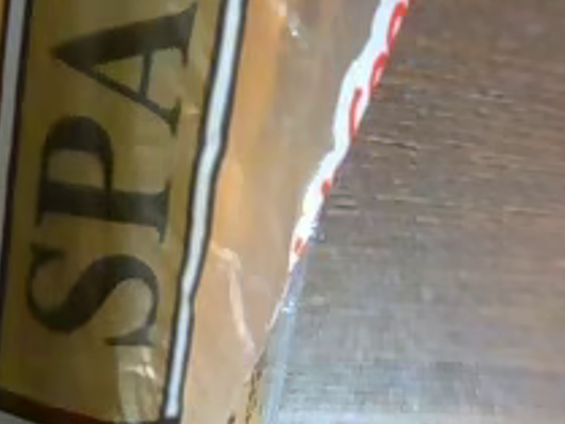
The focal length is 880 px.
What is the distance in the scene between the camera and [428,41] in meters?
0.181

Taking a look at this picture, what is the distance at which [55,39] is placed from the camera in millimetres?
72

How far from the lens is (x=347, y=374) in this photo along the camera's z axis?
7.59 inches

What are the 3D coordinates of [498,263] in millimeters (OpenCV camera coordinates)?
(44, 11, 202)

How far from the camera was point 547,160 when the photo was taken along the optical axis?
0.657ft

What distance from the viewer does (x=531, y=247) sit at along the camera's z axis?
0.670 ft

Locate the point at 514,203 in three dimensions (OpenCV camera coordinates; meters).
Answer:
(0.046, -0.001, 0.200)

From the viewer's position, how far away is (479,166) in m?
0.193

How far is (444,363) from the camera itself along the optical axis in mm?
203

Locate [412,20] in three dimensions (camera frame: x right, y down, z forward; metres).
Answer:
(0.023, -0.036, 0.178)

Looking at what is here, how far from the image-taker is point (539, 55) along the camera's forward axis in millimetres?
193

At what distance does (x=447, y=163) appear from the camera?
0.190 metres
